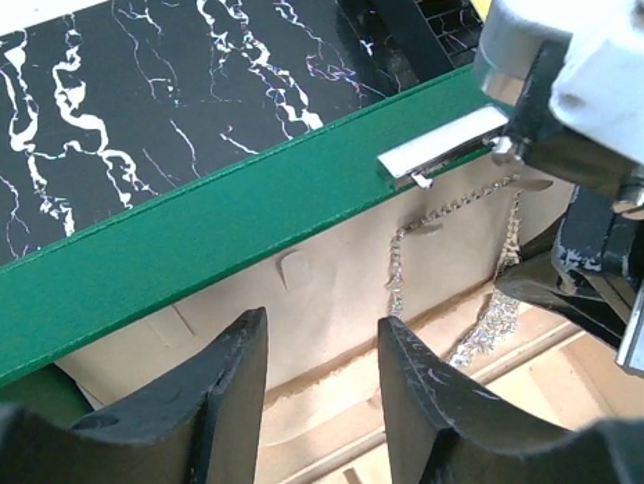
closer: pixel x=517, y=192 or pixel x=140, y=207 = Pixel x=140, y=207.
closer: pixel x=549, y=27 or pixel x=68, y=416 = Pixel x=549, y=27.
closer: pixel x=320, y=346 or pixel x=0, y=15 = Pixel x=320, y=346.
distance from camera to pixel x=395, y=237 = 17.3 cm.
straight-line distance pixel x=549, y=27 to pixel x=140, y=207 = 9.5 cm.
